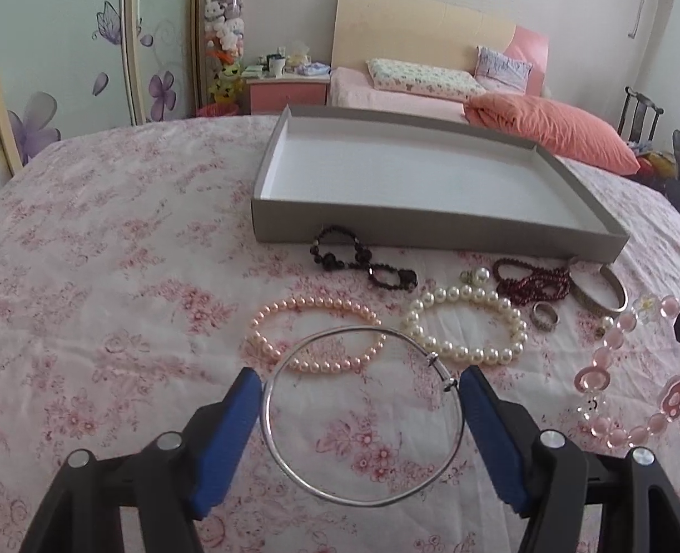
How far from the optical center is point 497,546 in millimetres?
103

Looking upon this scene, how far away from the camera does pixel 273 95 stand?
172.0 cm

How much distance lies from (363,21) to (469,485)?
2.248 m

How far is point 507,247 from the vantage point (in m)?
0.238

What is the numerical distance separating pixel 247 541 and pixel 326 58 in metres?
2.332

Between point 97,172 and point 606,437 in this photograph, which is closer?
point 606,437

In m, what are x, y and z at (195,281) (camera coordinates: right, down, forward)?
(-0.091, 0.003, 0.202)

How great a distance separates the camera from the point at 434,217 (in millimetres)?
217

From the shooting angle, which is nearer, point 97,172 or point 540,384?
point 540,384

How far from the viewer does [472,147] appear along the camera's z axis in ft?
1.252

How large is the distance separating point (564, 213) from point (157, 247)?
1.251ft

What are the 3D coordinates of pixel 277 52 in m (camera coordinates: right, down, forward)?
(-0.417, -1.425, 1.811)

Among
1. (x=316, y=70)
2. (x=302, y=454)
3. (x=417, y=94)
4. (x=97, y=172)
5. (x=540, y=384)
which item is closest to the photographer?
(x=302, y=454)

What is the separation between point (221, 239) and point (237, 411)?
0.556 ft

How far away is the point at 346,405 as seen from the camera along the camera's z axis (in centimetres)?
15.4

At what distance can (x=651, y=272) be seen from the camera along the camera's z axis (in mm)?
258

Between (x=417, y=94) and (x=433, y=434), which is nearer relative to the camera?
(x=433, y=434)

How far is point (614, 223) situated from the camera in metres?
0.251

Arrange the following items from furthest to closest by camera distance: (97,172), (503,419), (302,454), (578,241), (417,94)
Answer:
(417,94) → (97,172) → (578,241) → (302,454) → (503,419)

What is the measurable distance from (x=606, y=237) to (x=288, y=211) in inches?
10.28

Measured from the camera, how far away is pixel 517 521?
11.1 centimetres

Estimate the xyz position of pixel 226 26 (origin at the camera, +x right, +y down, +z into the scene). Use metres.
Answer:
(-0.679, -1.439, 1.507)

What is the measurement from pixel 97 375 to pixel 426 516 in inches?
7.11
